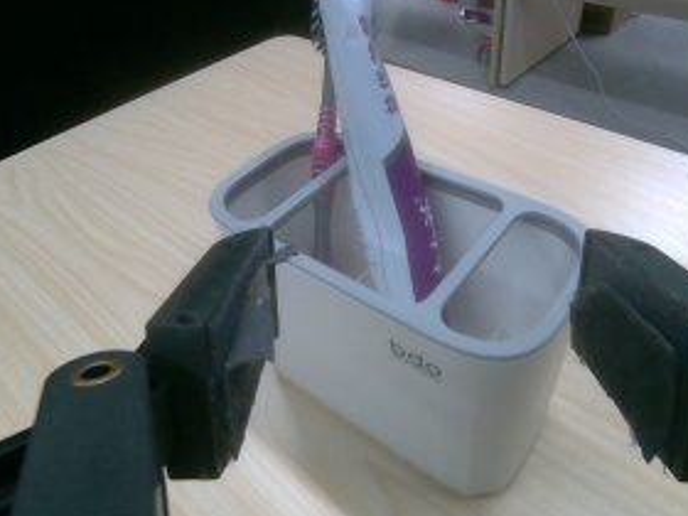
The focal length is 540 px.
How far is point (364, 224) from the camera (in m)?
0.233
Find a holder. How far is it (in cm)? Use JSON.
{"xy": [433, 369], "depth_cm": 17.6}
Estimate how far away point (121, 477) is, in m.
0.049
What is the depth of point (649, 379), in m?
0.076
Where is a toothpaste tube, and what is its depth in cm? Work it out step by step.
Pixel: (387, 192)
Opposite edges: (344, 138), (404, 124)
Size in pixels = √((404 - 344)² + (138 - 124)²) = 62 px
Actual size ≈ 2.5 cm
Depth = focal length × actual size / size in pixels = 540 × 2.5 / 62 = 21.8 cm
